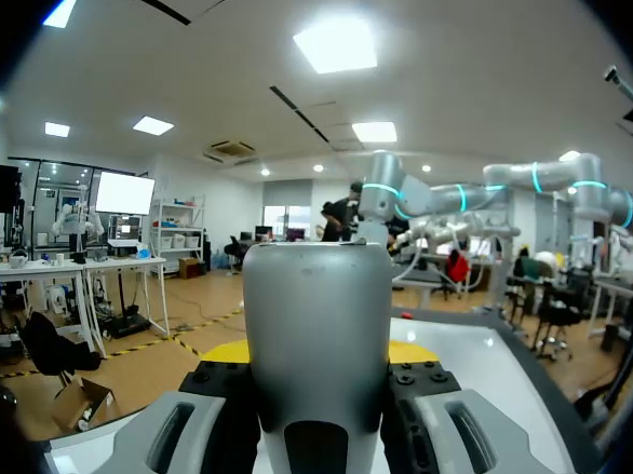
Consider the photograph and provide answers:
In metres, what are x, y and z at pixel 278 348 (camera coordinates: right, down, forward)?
(-0.012, 0.035, 0.065)

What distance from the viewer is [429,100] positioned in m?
2.078

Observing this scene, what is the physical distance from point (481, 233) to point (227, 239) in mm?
5182

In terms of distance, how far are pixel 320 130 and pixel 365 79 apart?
1.389 m

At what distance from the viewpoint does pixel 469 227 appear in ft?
4.367

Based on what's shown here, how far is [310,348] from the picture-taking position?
63mm

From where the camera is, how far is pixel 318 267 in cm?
6.5

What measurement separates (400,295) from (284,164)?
3.506 m

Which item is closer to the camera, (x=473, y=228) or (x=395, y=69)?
(x=473, y=228)

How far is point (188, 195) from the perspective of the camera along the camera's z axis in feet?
14.529

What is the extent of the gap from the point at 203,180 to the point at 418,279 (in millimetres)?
4885

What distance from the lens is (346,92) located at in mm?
2215

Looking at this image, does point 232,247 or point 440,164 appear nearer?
point 440,164

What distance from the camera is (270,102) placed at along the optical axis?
2458 millimetres

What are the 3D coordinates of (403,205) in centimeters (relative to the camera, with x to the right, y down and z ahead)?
(23.8, -8.7, 59.4)

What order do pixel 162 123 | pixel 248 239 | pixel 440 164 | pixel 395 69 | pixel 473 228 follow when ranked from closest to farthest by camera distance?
pixel 473 228 < pixel 395 69 < pixel 162 123 < pixel 440 164 < pixel 248 239

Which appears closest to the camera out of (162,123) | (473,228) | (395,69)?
(473,228)

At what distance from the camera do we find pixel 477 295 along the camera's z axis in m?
3.578

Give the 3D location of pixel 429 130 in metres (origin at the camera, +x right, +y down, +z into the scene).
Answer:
(1.612, -1.560, 2.758)

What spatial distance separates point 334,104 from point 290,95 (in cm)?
56.0

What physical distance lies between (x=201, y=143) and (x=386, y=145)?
3313 mm

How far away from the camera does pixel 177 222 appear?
4.105 meters

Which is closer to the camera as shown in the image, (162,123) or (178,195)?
(162,123)
